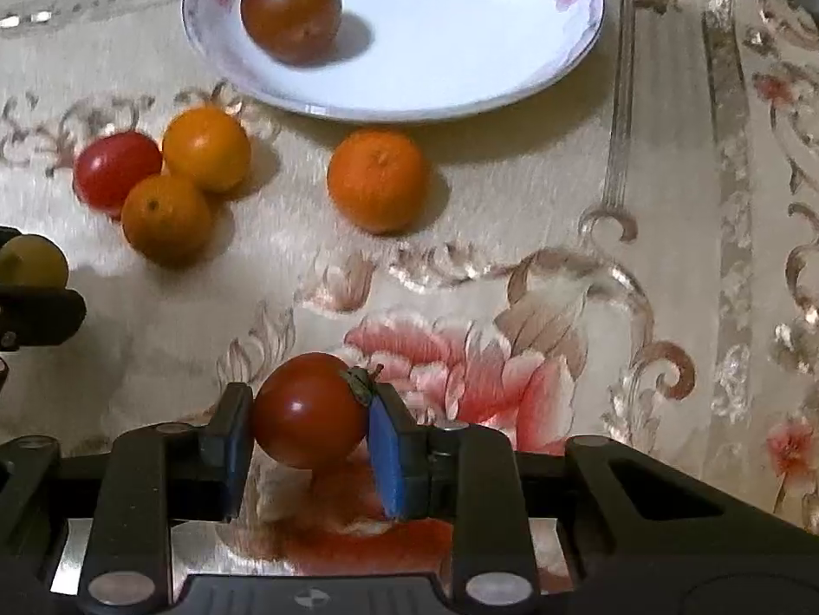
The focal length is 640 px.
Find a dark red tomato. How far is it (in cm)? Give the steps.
Pixel: (310, 411)
Opposite edges: (300, 470), (323, 353)
Size in the image = sqrt((323 - 300)^2 + (470 - 353)^2) = 119 px
True size: about 2.6 cm
Depth = focal length * true size / size in the image = 640 * 2.6 / 119 = 14.0 cm
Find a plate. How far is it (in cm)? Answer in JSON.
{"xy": [495, 66], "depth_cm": 25.4}
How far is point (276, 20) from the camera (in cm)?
24.4
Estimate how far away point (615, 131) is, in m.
0.239
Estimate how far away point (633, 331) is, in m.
0.192
